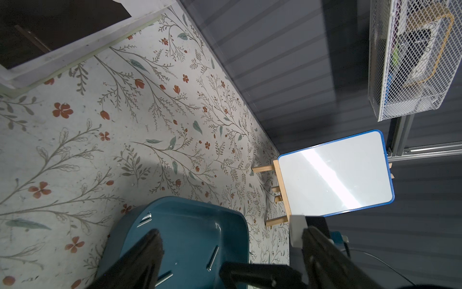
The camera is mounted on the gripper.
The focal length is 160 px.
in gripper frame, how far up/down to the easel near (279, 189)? Down: 24.3 centimetres
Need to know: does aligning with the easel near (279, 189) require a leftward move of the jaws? No
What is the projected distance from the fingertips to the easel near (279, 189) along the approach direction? 31.4 centimetres
